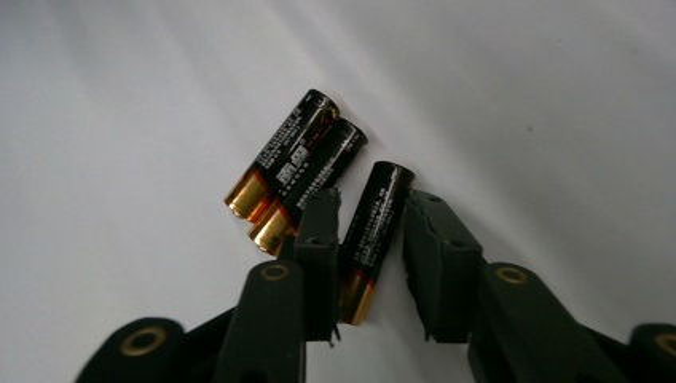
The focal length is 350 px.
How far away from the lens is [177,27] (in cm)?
15.5

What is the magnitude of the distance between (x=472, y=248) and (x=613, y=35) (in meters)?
0.099

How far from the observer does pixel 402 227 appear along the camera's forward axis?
9.6 cm

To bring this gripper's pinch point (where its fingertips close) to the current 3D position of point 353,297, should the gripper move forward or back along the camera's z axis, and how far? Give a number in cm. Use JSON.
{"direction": "back", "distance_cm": 2.2}

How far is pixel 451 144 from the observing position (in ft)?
0.381

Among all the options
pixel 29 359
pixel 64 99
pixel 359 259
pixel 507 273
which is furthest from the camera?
pixel 64 99

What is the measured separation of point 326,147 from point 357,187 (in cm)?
1.9

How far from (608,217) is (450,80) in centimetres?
6.5

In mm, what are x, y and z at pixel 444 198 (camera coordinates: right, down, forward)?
(35, 2, 113)

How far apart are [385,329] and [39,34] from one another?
0.215 m

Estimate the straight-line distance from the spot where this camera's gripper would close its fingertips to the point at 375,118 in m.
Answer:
0.037

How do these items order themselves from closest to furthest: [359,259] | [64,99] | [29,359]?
[359,259]
[29,359]
[64,99]

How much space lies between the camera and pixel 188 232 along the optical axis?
0.129 meters

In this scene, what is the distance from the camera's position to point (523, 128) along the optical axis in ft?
0.368

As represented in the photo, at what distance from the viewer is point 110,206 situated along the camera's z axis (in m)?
0.140

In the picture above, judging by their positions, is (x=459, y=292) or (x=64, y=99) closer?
(x=459, y=292)

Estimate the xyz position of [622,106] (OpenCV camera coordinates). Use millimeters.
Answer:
(89, -27, 107)

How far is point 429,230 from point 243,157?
0.082 meters

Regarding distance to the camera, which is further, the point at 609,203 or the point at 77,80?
the point at 77,80

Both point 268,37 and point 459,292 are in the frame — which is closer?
point 459,292

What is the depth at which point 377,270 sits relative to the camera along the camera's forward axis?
9.1 cm

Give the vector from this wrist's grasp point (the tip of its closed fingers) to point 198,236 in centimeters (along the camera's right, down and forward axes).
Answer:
(-6.0, 0.8, 1.6)

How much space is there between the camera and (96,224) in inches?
5.49

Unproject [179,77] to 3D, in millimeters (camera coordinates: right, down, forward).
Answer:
(-68, -50, 148)

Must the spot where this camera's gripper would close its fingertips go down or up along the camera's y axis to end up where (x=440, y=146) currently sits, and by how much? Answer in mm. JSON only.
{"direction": "up", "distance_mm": 24}

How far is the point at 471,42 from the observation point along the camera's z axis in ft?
0.404

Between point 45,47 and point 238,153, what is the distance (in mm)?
126
